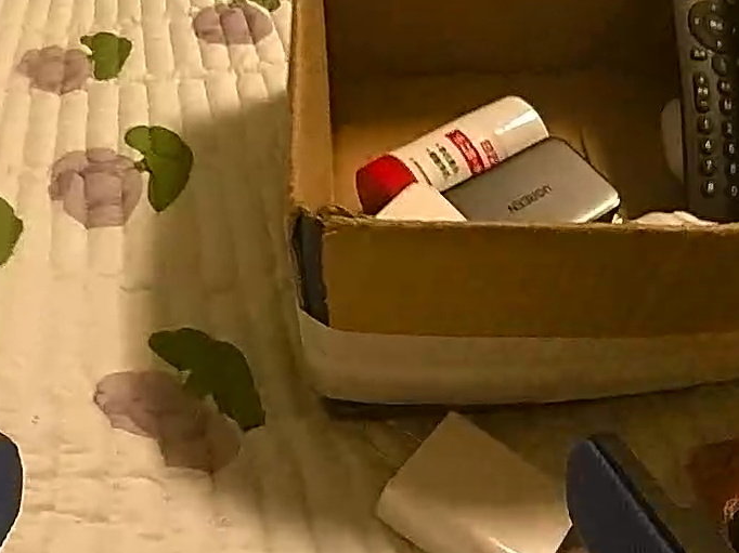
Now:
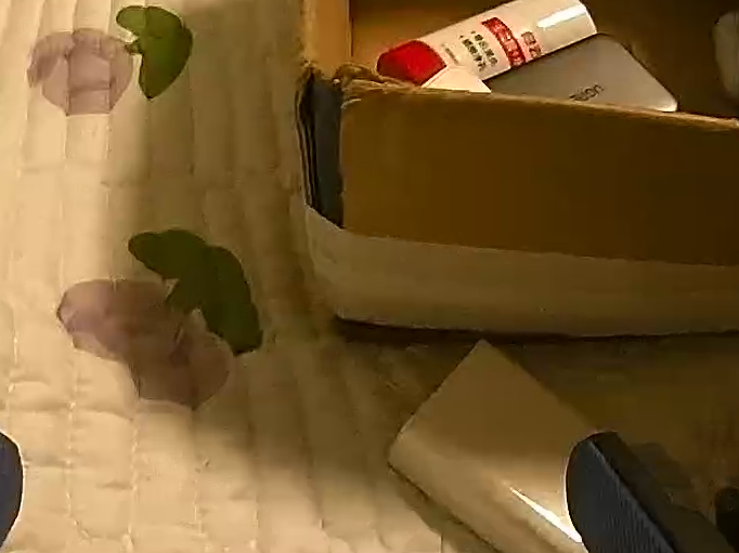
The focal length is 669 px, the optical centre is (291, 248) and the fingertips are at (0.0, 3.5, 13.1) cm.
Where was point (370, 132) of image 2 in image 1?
[346, 254]
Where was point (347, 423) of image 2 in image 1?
[339, 485]
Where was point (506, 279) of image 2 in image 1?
[471, 361]
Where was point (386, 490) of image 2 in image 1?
[375, 539]
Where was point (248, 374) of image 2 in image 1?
[255, 447]
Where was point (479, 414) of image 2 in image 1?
[452, 473]
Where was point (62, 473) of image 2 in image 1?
[107, 527]
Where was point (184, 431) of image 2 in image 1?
[205, 493]
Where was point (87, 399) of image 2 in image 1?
[124, 468]
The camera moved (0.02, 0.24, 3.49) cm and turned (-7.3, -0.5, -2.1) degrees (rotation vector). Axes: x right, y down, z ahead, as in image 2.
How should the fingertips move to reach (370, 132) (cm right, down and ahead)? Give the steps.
Same point in image 1: (346, 254)
Lens distortion: small
With the camera's turn undone = (346, 254) rotated by (7.3, 0.5, 2.1) degrees = (354, 171)
Shift in y = 171 - 132 = 39 px
Pixels from centre = 171 - 248 = -77 px
Depth = (focal length * move down - pixels from centre * move ahead) / shift = (669 * 0.24 - (-77) * 3.49) / 39 = (160.56 - (-268.73)) / 39 = 429.29 / 39 = 11.0 cm
Right of the camera = (x - centre x) * depth / focal length = (370 - 291) * 11.0 / 669 = 1.3 cm
Down from the camera = (y - centre y) * depth / focal length = (132 - 248) * 11.0 / 669 = -1.9 cm
From the fingertips = (right, down, depth) - fingertips = (1.3, -1.9, 11.0) - (0.0, 3.5, 13.1) = (1.3, -5.4, -2.1) cm
If I closed now, would that point be between the fingertips? no
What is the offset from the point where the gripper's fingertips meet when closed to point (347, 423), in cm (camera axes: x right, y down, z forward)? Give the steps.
Same point in image 1: (339, 485)
Lens distortion: too large to triangulate
Estimated depth: about 17.0 cm
Right of the camera: about 1.5 cm
Down from the camera: about 4.6 cm
From the fingertips = (right, down, depth) - fingertips = (1.5, 4.6, 17.0) - (0.0, 3.5, 13.1) = (1.5, 1.1, 3.9) cm
If I closed now, would that point be between the fingertips? no
